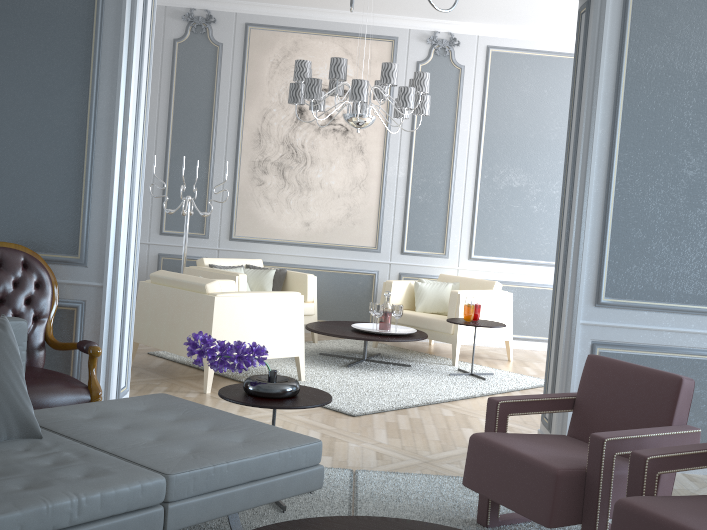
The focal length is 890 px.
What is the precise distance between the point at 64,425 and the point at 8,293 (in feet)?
4.03

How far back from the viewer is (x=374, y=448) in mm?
4097

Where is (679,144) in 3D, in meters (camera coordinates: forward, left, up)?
(3.94, -1.48, 0.55)

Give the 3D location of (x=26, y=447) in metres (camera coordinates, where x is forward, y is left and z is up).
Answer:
(2.48, 0.89, -0.50)

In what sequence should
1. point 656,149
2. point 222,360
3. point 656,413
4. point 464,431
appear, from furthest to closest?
point 464,431 > point 656,149 > point 222,360 > point 656,413

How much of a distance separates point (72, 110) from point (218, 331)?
5.18 ft

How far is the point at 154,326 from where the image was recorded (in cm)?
541

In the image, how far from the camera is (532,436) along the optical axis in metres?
3.06

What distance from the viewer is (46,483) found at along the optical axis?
2176mm

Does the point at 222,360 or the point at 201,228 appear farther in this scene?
the point at 201,228

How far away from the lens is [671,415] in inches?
113

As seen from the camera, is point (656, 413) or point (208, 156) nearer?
point (656, 413)

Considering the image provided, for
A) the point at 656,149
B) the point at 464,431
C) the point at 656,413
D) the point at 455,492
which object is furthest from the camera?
the point at 464,431

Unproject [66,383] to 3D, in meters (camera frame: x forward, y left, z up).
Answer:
(3.56, 1.12, -0.46)

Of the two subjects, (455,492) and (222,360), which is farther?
(455,492)

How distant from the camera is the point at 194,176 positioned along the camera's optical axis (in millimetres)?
7604

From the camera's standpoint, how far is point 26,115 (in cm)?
396

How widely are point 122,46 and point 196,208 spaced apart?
323 cm

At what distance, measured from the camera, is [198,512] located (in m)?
2.39

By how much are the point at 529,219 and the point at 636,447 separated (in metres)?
5.03

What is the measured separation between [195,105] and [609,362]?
524 centimetres

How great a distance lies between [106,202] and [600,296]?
225 centimetres

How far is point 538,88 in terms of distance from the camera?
753 centimetres
